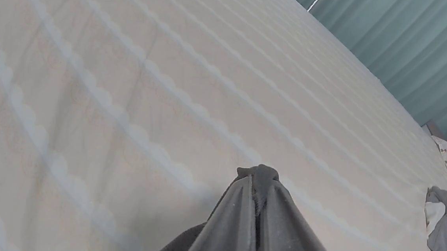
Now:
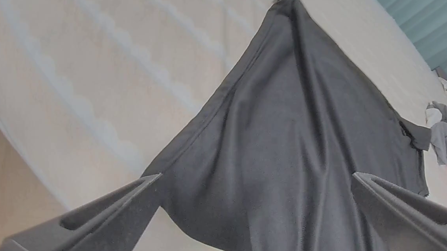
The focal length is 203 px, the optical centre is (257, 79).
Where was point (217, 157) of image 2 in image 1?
out of view
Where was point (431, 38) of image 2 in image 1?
[420, 91]
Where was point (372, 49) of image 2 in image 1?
[355, 146]
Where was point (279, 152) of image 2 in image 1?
out of view
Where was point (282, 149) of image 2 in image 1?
out of view
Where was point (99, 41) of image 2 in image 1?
out of view
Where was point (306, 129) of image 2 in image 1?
out of view
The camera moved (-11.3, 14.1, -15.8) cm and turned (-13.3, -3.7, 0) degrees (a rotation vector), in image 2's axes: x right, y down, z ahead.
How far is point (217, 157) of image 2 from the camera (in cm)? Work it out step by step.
In image 1: out of view, so can't triangulate
Depth by eye ≈ 18.0 cm
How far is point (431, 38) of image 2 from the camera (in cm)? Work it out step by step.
In image 1: (420, 91)
Lens distortion: too large to triangulate
Depth by eye ≈ 131.3 cm
